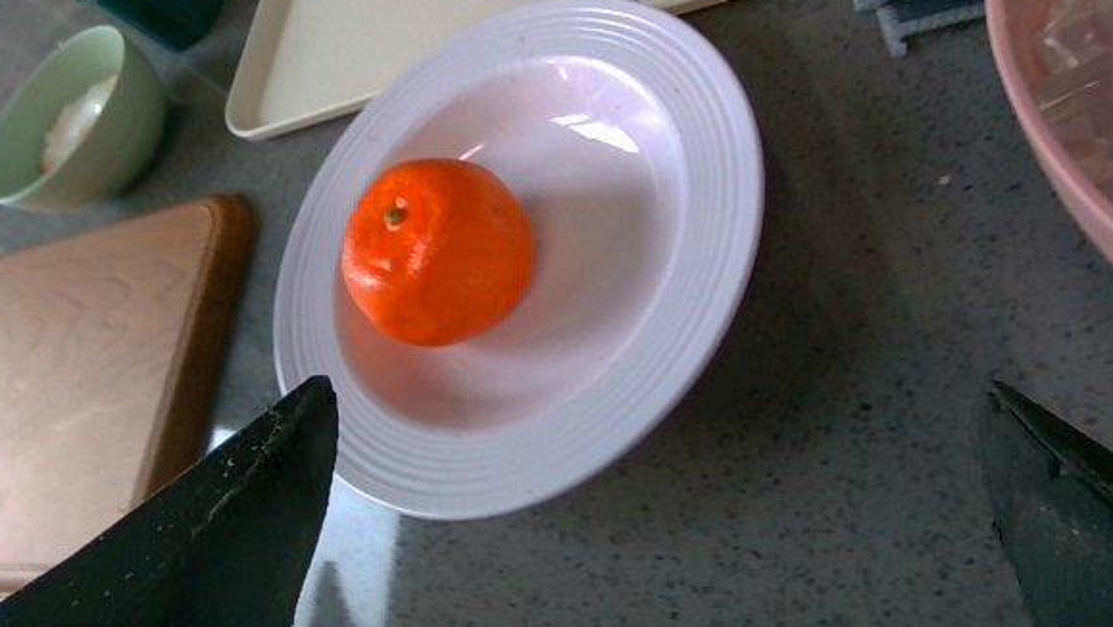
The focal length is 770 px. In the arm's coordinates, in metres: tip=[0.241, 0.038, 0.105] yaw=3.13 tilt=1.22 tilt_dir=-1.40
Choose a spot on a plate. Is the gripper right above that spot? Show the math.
Plate: at (698, 231)
Spot straight below the gripper: (850, 618)
Error right in the picture ≈ -0.022 m
Error up in the picture ≈ 0.116 m
Picture right, in the arm's axes = (cos(yaw), sin(yaw)) = (cos(3.13), sin(3.13)) = (-1.000, 0.012)
Picture up, in the arm's axes = (-sin(yaw), cos(yaw)) = (-0.012, -1.000)
Move = error right × picture right + error up × picture up = -0.022 × (-1.000, 0.012) + 0.116 × (-0.012, -1.000) = (0.021, -0.116) m
New position = tip + move = (0.241, 0.038) + (0.021, -0.116) = (0.262, -0.078) m
Distance to move = √(0.021² + (-0.116)²) = 0.118 m
Lined up (within 0.02 m)? 0.118 ≥ 0.02, so no
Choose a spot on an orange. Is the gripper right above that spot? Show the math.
Orange: at (441, 250)
Spot straight below the gripper: (850, 618)
Error right in the picture ≈ -0.110 m
Error up in the picture ≈ 0.116 m
Picture right, in the arm's axes = (cos(yaw), sin(yaw)) = (cos(3.13), sin(3.13)) = (-1.000, 0.012)
Picture up, in the arm's axes = (-sin(yaw), cos(yaw)) = (-0.012, -1.000)
Move = error right × picture right + error up × picture up = -0.110 × (-1.000, 0.012) + 0.116 × (-0.012, -1.000) = (0.109, -0.117) m
New position = tip + move = (0.241, 0.038) + (0.109, -0.117) = (0.350, -0.079) m
Distance to move = √(0.109² + (-0.117)²) = 0.160 m
Lined up (within 0.02 m)? 0.160 ≥ 0.02, so no
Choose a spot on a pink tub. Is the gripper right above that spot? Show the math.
Pink tub: at (1112, 49)
Spot straight below the gripper: (850, 618)
Error right in the picture ≈ 0.097 m
Error up in the picture ≈ 0.107 m
Picture right, in the arm's axes = (cos(yaw), sin(yaw)) = (cos(3.13), sin(3.13)) = (-1.000, 0.012)
Picture up, in the arm's axes = (-sin(yaw), cos(yaw)) = (-0.012, -1.000)
Move = error right × picture right + error up × picture up = 0.097 × (-1.000, 0.012) + 0.107 × (-0.012, -1.000) = (-0.098, -0.106) m
New position = tip + move = (0.241, 0.038) + (-0.098, -0.106) = (0.143, -0.068) m
Distance to move = √((-0.098)² + (-0.106)²) = 0.144 m
Lined up (within 0.02 m)? 0.144 ≥ 0.02, so no
